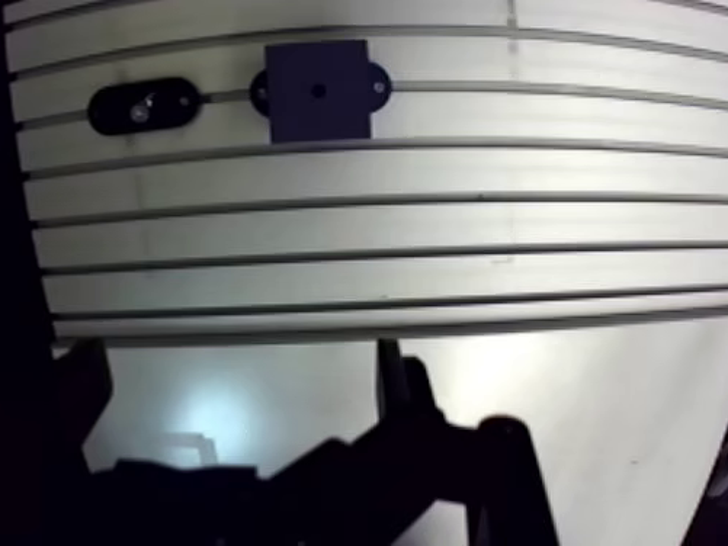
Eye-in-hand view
The depth of the point at (667,447) is 588 millimetres.
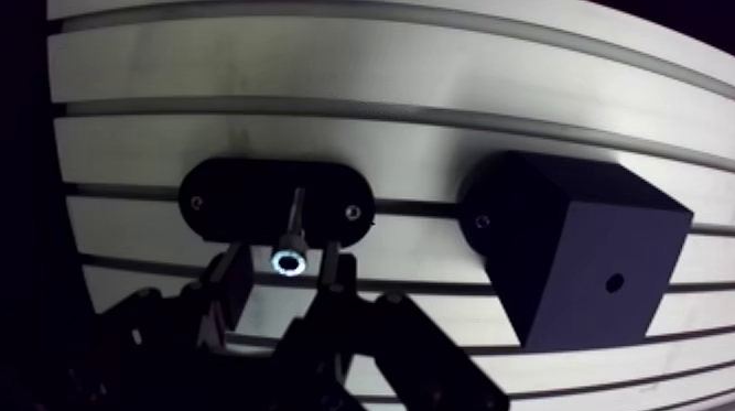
The depth of the point at (539,356) is 270 millimetres.
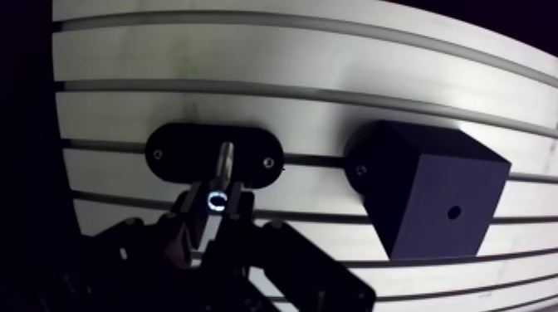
The depth of the point at (168,71) is 212 millimetres.
